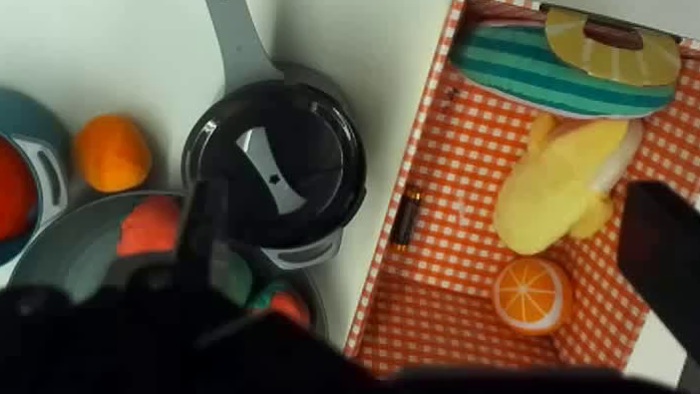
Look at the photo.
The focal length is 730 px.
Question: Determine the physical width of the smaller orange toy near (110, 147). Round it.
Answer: It measures about 5 centimeters.

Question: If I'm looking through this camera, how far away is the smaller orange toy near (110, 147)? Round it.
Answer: The smaller orange toy near (110, 147) sits about 51 centimeters away.

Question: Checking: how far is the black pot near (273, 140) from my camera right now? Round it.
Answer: It's 45 centimeters away.

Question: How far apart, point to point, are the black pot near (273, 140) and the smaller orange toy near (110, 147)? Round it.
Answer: That's roughly 13 centimeters.

